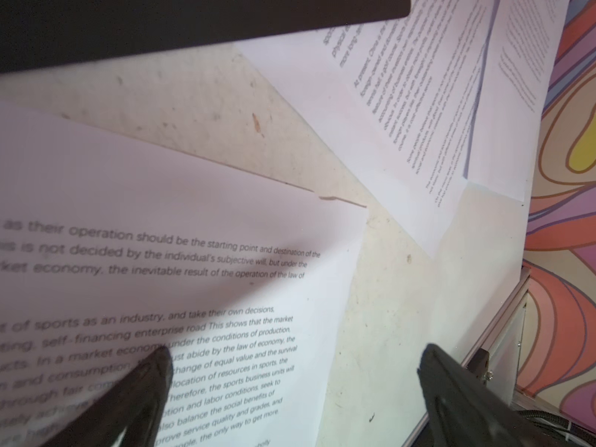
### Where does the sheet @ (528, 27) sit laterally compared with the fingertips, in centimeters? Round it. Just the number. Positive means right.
24

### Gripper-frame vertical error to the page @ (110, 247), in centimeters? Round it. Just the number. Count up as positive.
4

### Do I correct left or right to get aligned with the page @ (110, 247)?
left

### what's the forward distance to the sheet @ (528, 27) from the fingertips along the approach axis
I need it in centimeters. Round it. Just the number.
24

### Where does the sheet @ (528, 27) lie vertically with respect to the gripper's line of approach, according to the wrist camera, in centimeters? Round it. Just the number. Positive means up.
14

